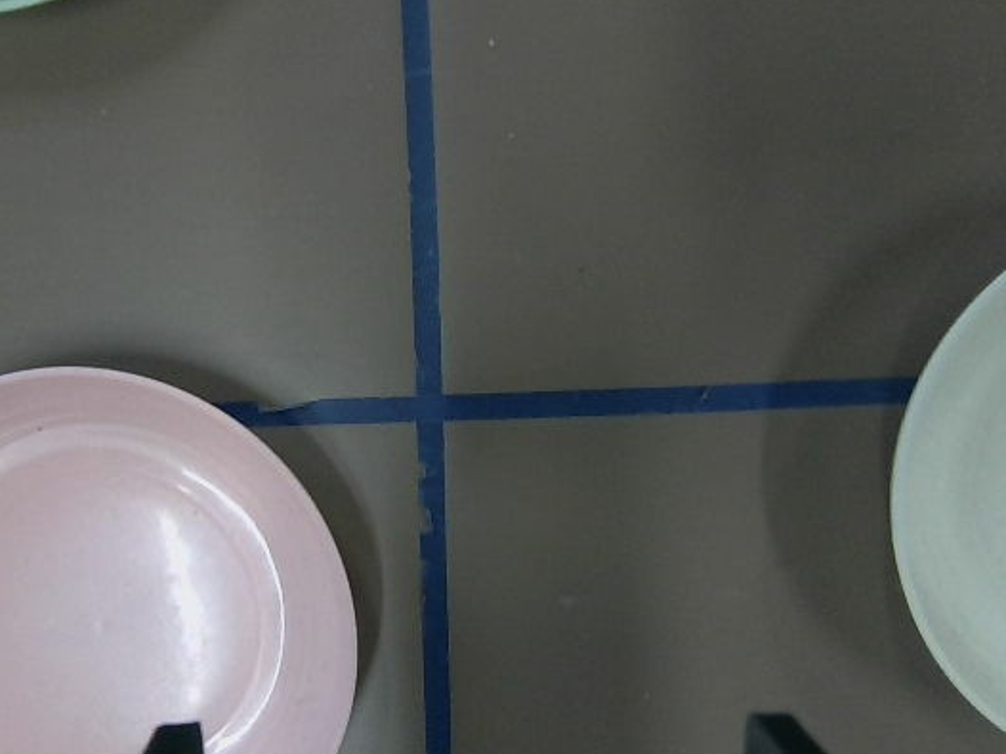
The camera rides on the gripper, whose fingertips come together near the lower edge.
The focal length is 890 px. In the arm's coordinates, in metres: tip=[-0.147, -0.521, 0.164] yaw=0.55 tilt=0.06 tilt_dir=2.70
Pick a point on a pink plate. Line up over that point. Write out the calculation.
Pink plate: pixel (75, 564)
Going straight down, the gripper lands at: (453, 542)
Error right in the image ≈ -0.145 m
Error up in the image ≈ -0.006 m
Image right, in the arm's axes = (cos(yaw), sin(yaw)) = (cos(0.55), sin(0.55)) = (0.853, 0.523)
Image up, in the arm's axes = (-sin(yaw), cos(yaw)) = (-0.523, 0.853)
Move = error right · image right + error up · image up = -0.145 · (0.853, 0.523) + (-0.006) · (-0.523, 0.853) = (-0.121, -0.081) m
Target = tip + move = (-0.147, -0.521) + (-0.121, -0.081) = (-0.268, -0.602) m
Length of the move = √((-0.121)² + (-0.081)²) = 0.146 m
Lined up before moving (within 0.02 m)? 0.146 ≥ 0.02, so no
